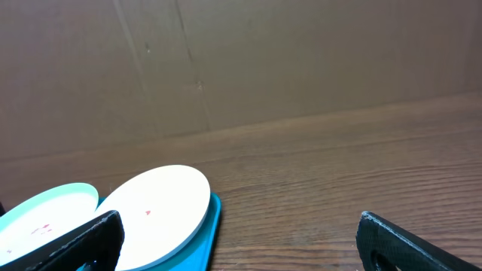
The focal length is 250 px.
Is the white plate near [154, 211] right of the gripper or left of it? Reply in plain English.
To line up with the white plate near [154, 211], the gripper must shift left.
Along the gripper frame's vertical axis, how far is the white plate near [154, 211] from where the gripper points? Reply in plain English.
The gripper's vertical error to the white plate near [154, 211], expressed in its own frame, is 19.0 cm down.
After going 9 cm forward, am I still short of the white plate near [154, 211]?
yes
